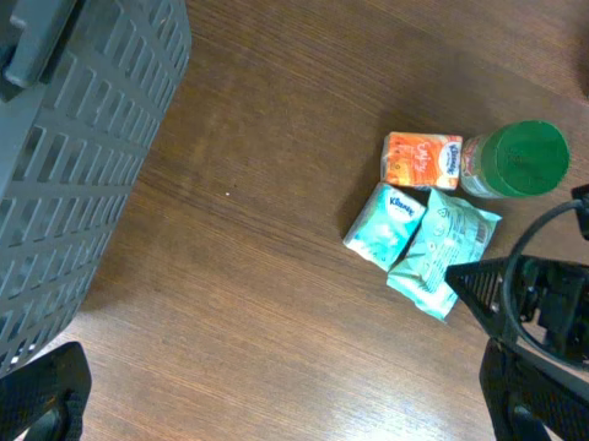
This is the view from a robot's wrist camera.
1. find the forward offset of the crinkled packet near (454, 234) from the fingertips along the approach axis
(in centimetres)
26.6 centimeters or so.
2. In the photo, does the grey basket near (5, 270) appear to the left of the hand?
yes
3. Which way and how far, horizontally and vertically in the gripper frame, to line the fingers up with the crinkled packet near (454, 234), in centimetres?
It's 15.9 centimeters right and 10.7 centimeters down in the gripper's frame.
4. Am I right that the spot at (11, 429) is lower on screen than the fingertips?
Yes.
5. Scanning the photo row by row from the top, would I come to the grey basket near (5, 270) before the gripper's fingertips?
Yes.
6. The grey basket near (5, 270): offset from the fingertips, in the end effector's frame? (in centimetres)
In gripper coordinates, the offset from the fingertips to the grey basket near (5, 270) is 15.0 centimeters left, 4.3 centimeters down and 10.6 centimeters forward.
